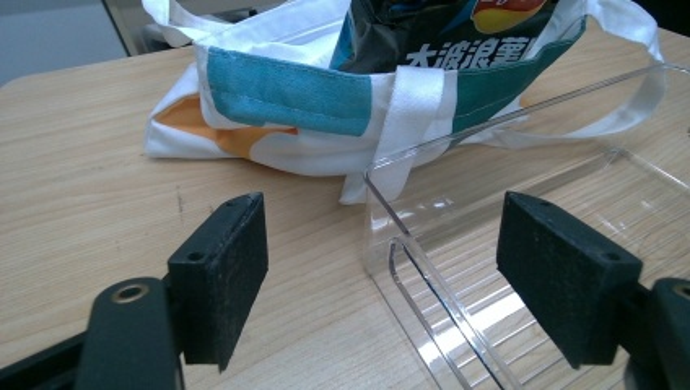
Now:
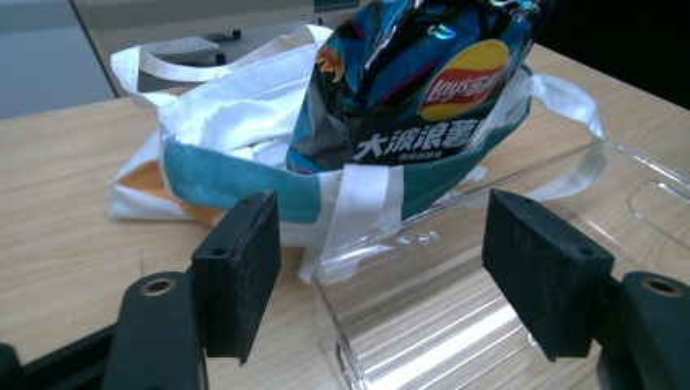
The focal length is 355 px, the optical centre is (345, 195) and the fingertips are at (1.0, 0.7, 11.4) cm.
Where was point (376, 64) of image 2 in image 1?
out of view
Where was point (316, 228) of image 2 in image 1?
[364, 141]
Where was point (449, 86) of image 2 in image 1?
out of view
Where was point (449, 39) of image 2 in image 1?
out of view
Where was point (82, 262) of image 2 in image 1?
[121, 196]
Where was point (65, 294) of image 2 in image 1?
[107, 224]
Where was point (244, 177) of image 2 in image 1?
[292, 82]
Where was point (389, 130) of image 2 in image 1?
[439, 41]
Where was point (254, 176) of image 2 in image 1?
[302, 80]
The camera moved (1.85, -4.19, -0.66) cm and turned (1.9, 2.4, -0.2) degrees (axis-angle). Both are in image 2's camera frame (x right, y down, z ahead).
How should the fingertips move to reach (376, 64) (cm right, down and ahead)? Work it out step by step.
In image 1: out of view, so can't triangulate
Estimated depth ≈ 17.1 cm
Right of the camera = (x − centre x) × depth ÷ focal length = (376 − 345) × 17.1 ÷ 355 = 1.5 cm
Down from the camera = (y − centre y) × depth ÷ focal length = (64 − 195) × 17.1 ÷ 355 = -6.3 cm
Offset = (right, down, depth) − fingertips = (1.5, -6.3, 17.1) − (1.0, 0.7, 11.4) = (0.5, -7.0, 5.7) cm
Between the fingers? no
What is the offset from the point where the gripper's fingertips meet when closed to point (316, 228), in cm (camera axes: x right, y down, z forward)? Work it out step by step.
In image 1: (364, 141)
Lens distortion: small
Without the rotation = (364, 141) rotated by (-1.9, -2.4, 0.2) degrees = (349, 153)
Shift in y = 153 − 228 = -75 px
Pixels from centre = 153 − 195 = -42 px
Depth = (focal length × move down − pixels from centre × move ahead) ÷ shift = (355 × (-4.19) − (-42) × (-0.66)) ÷ (-75) = (-1487.45 − 27.72) ÷ (-75) = -1515.17 ÷ (-75) = 20.2 cm
Right of the camera = (x − centre x) × depth ÷ focal length = (316 − 345) × 20.2 ÷ 355 = -1.7 cm
Down from the camera = (y − centre y) × depth ÷ focal length = (228 − 195) × 20.2 ÷ 355 = 1.9 cm
Offset = (right, down, depth) − fingertips = (-1.7, 1.9, 20.2) − (1.0, 0.7, 11.4) = (-2.7, 1.2, 8.8) cm
Between the fingers? no
